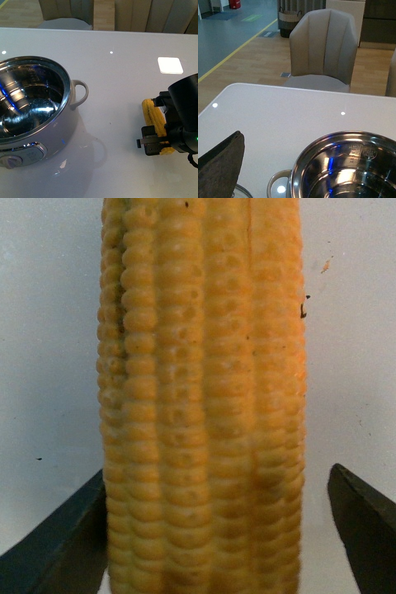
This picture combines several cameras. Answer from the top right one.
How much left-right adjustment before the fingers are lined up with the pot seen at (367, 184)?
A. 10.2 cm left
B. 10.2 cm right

B. 10.2 cm right

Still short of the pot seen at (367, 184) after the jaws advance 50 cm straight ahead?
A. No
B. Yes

A. No

